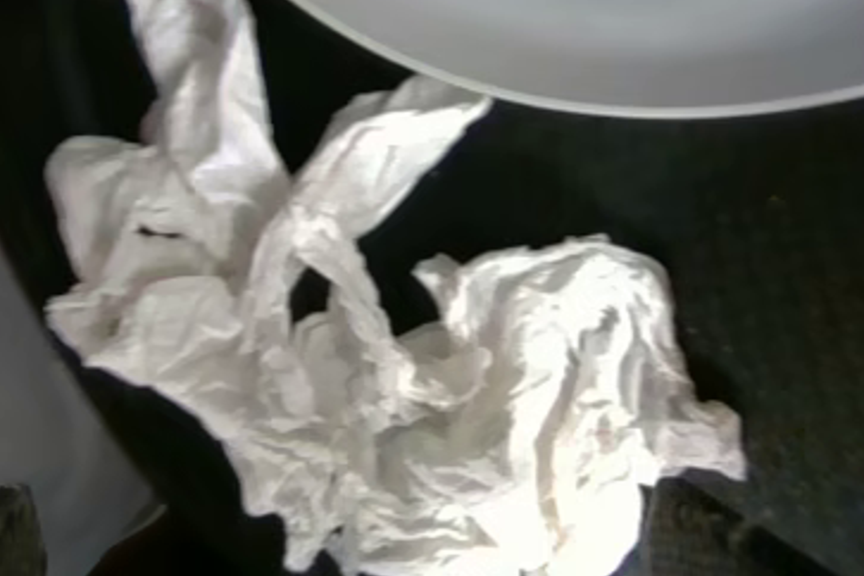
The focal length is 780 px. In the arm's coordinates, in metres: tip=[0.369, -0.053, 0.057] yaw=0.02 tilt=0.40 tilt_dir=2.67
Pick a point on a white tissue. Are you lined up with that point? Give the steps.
White tissue: at (451, 448)
Spot straight below the gripper: (419, 403)
Gap right in the image ≈ 0.006 m
Gap up in the image ≈ -0.008 m
Image right, in the arm's axes = (cos(yaw), sin(yaw)) = (cos(0.02), sin(0.02)) = (1.000, 0.020)
Image up, in the arm's axes = (-sin(yaw), cos(yaw)) = (-0.020, 1.000)
Move = gap right * image right + gap up * image up = 0.006 * (1.000, 0.020) + (-0.008) * (-0.020, 1.000) = (0.006, -0.008) m
Target = tip + move = (0.369, -0.053) + (0.006, -0.008) = (0.375, -0.061) m
Distance to move = sqrt(0.006^2 + (-0.008)^2) = 0.010 m
Lined up (within 0.02 m)? 0.010 < 0.02, so yes
